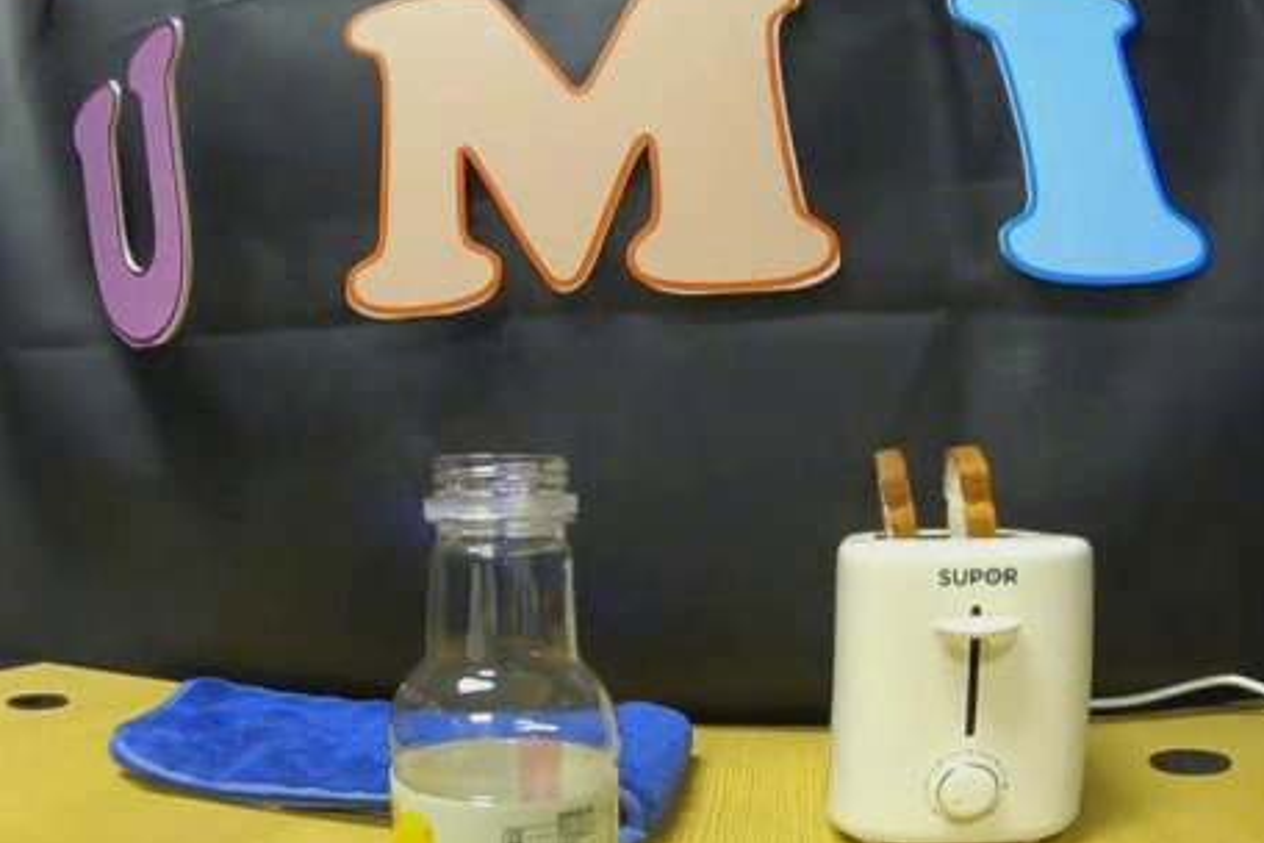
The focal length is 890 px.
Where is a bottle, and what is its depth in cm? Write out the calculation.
Pixel: (505, 739)
Edge pixels: (391, 769), (616, 765)
Size in pixels = √((616 - 391)² + (769 - 765)²) = 225 px
True size ≈ 5.2 cm
Distance from the camera = focal length · true size / size in pixels = 890 · 5.2 / 225 = 20.6 cm
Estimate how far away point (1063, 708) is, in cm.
32.4
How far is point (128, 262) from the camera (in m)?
0.733
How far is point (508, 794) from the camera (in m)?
0.187
